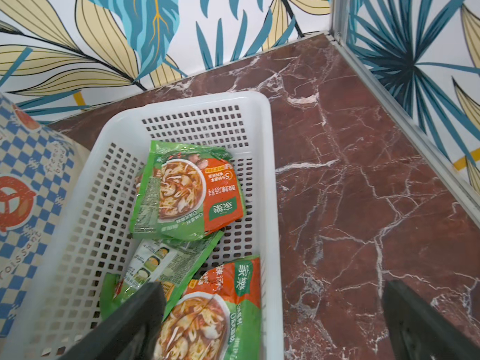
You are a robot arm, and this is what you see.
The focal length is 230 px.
To approach the bright green packet seen at column 168, row 261 from its side facing away from the gripper, should you come in from the right or left, in the camera's view? left
Splitting the image down the middle and listing items per half, on which half's list, left or right, does the white basket seen at column 92, row 247 appear? left
